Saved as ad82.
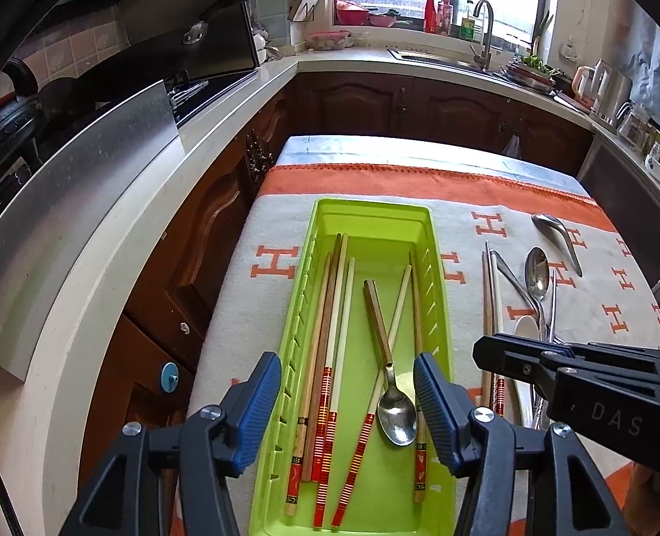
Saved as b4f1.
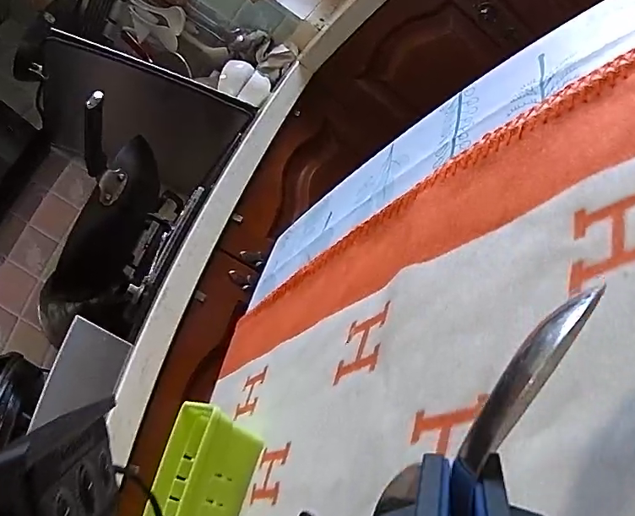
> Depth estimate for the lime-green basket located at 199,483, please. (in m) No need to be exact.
Approx. 0.34 meters
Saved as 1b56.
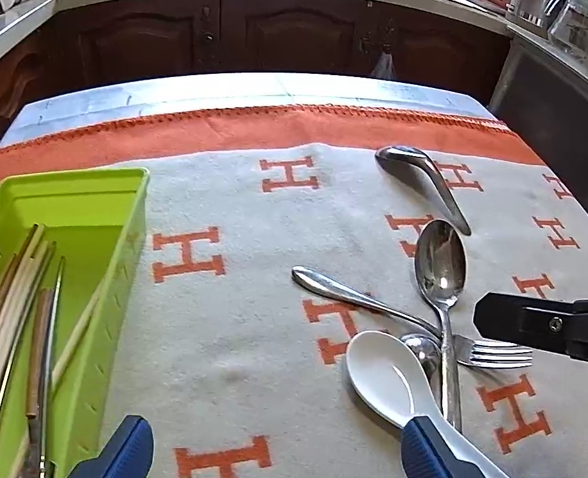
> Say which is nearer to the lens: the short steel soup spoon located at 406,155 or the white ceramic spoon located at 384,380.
The white ceramic spoon
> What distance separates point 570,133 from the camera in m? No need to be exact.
Approx. 0.71 meters
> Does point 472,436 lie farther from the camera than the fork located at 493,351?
No
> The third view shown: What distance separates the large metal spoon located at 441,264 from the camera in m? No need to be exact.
Approx. 0.25 meters
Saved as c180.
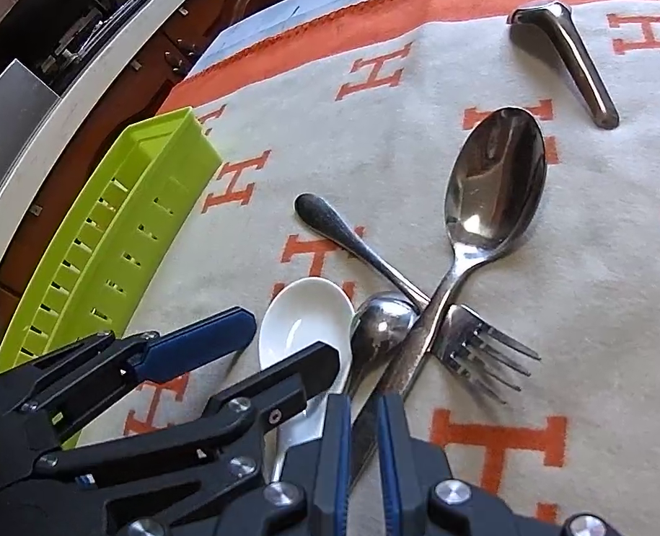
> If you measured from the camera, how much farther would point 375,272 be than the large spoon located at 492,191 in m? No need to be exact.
Approx. 0.03 meters
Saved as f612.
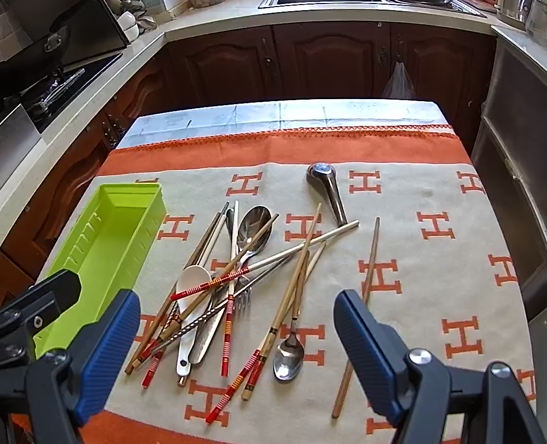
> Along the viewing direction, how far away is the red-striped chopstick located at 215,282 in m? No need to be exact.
Approx. 0.32 meters
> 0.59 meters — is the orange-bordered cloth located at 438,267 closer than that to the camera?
Yes
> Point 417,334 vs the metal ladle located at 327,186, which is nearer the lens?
Point 417,334
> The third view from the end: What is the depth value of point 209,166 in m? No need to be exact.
Approx. 0.32 meters
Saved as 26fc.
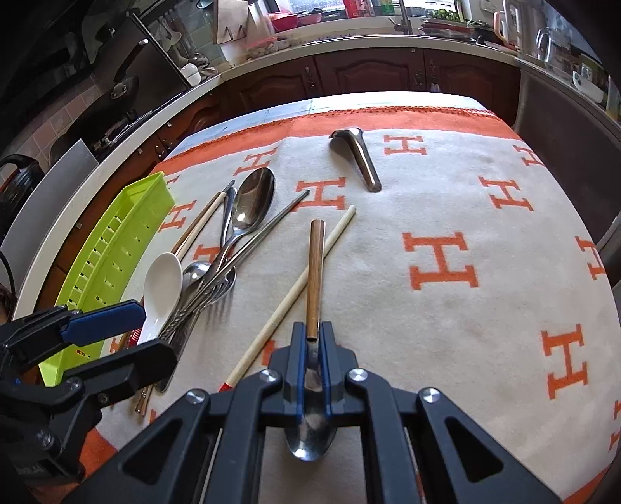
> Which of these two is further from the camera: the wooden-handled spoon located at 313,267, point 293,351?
The wooden-handled spoon located at 313,267
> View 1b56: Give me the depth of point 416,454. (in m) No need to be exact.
Approx. 0.10 meters
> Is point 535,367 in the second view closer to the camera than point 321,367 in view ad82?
Yes
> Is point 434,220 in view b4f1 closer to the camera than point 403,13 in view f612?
Yes
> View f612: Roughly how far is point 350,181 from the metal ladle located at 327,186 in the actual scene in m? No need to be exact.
Approx. 0.05 meters
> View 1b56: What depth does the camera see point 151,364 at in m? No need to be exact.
Approx. 0.19 meters
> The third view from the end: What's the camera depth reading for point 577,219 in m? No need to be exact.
Approx. 0.15 meters
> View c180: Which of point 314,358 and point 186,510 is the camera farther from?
Point 314,358
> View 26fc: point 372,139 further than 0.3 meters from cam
No
